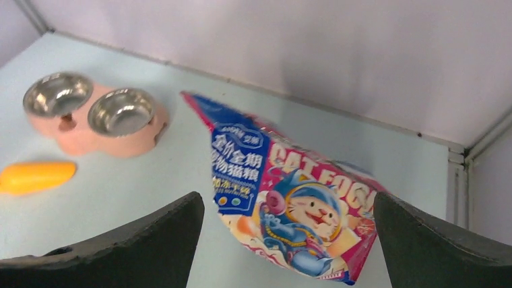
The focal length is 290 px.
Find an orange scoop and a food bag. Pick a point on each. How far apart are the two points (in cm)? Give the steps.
Orange scoop: at (26, 178), depth ≈ 53.7 cm
Food bag: at (294, 198), depth ≈ 36.6 cm
Gap in the image plane ≈ 49.8 cm
Depth gap = 53.7 - 36.6 = 17.1 cm
Straight-line distance = √(gap in the image plane² + depth gap²) = √(49.8² + 17.1²) = 52.7 cm
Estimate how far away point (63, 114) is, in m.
0.589
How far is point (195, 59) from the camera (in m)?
0.738
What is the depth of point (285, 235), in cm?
40.8
